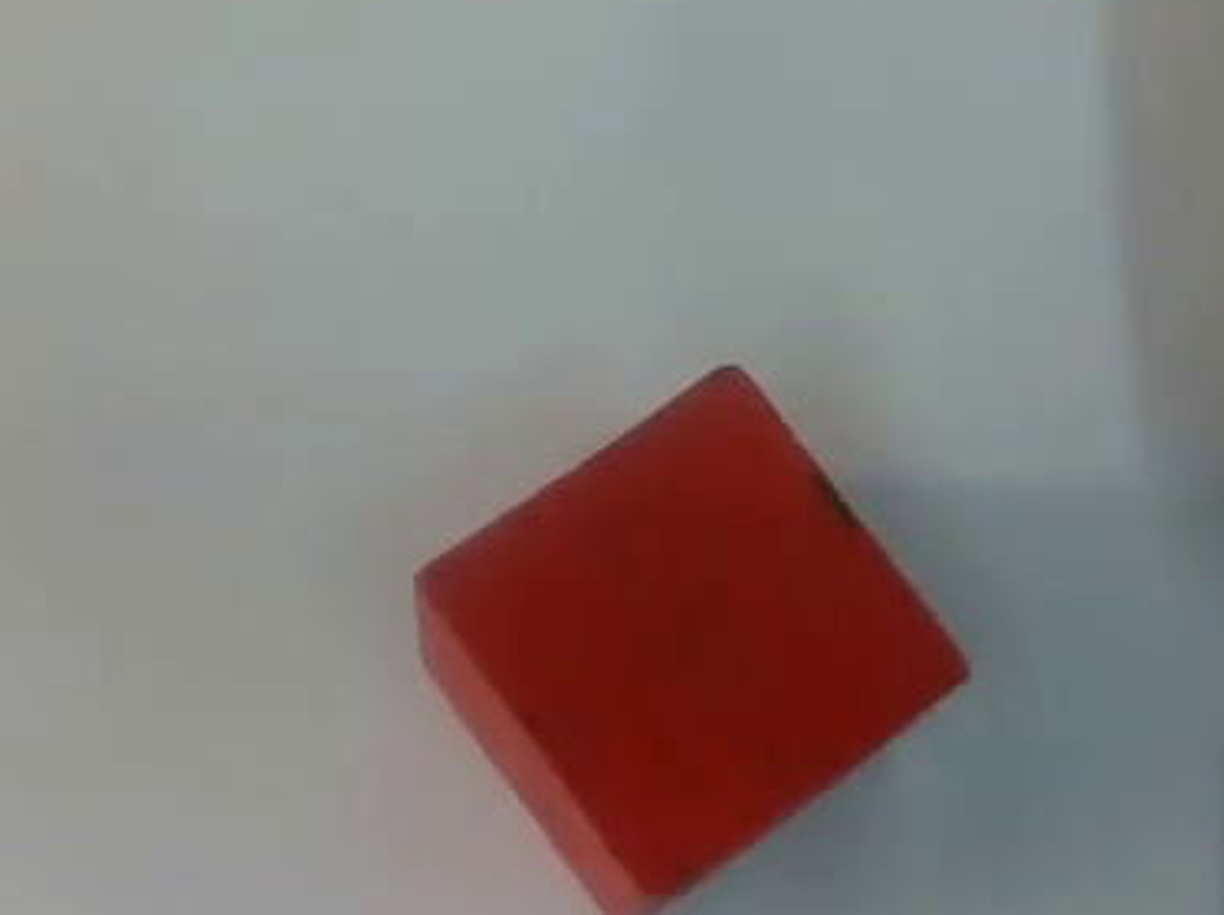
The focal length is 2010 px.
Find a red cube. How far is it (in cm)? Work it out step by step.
Pixel: (680, 637)
Endpoints: (561, 477), (798, 804)
Size in the image = √((798 − 561)² + (804 − 477)²) = 404 px
Real size ≈ 4.8 cm
Distance = focal length × real size ÷ size in the image = 2010 × 4.8 ÷ 404 = 23.9 cm
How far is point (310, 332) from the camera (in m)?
0.293
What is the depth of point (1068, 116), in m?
0.316
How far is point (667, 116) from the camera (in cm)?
30.8
